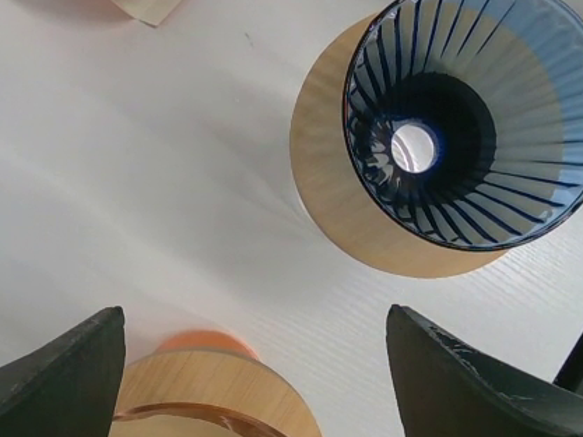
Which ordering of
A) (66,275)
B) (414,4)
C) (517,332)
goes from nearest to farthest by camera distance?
(414,4)
(66,275)
(517,332)

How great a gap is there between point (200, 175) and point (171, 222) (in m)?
0.039

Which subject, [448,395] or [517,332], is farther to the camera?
[517,332]

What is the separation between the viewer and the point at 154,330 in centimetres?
36.8

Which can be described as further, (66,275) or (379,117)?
(66,275)

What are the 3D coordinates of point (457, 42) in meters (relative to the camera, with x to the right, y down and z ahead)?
(0.066, -0.070, 0.225)

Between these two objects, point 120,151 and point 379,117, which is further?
point 120,151

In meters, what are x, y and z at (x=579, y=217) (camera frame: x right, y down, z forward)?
(0.206, -0.001, 0.403)

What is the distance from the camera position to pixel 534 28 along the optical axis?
21.0 centimetres

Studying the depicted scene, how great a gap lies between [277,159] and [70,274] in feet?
0.534

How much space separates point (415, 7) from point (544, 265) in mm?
264

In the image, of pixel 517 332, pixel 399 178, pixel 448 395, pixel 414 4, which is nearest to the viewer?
pixel 448 395

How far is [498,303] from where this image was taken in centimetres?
39.4

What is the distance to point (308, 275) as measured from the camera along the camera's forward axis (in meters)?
0.381

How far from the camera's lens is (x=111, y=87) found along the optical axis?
0.375 m

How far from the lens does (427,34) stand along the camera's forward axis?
21.8cm

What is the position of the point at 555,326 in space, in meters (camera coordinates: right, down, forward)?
(0.190, 0.078, 0.397)

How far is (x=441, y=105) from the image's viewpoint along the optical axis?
258 mm

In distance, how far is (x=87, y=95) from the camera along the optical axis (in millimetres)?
373

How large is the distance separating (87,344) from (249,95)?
0.292m

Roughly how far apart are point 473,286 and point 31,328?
310mm

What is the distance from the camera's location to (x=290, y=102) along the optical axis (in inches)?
15.19

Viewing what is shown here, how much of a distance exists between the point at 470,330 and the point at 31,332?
1.006 feet
